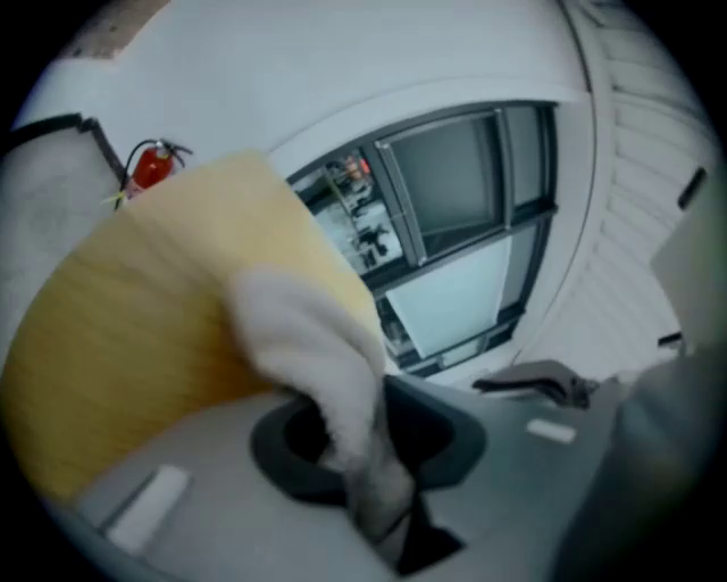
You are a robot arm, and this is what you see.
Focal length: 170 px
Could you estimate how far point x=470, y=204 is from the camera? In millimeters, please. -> 1024
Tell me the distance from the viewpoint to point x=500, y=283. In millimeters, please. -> 1521
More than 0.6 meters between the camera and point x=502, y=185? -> Yes
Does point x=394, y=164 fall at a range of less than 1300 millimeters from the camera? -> Yes
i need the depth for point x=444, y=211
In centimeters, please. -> 104.5
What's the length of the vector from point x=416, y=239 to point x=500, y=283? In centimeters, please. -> 121.8
